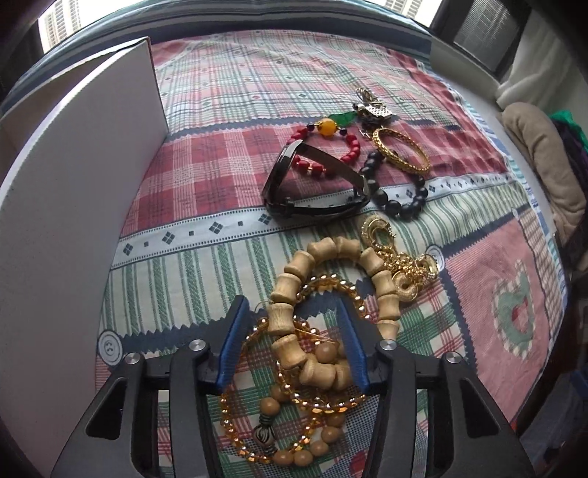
extra camera distance the green leaf located at (343, 119) compared to the patchwork quilt located at (228, 177): 4.6 cm
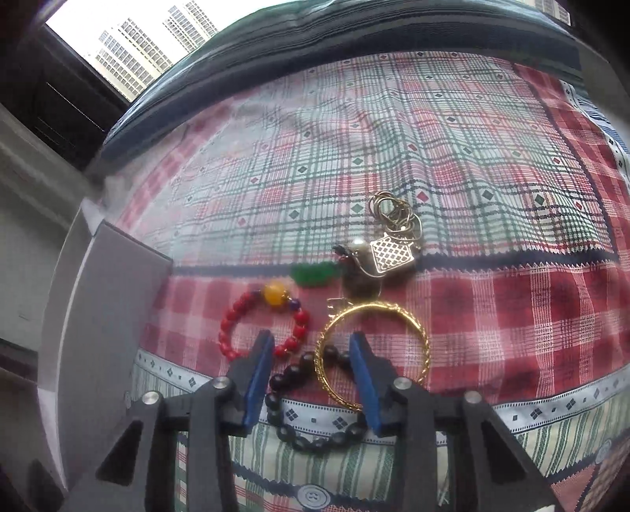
extra camera distance point (258, 107) compared to the gold lattice pendant located at (393, 252): 13.6 cm
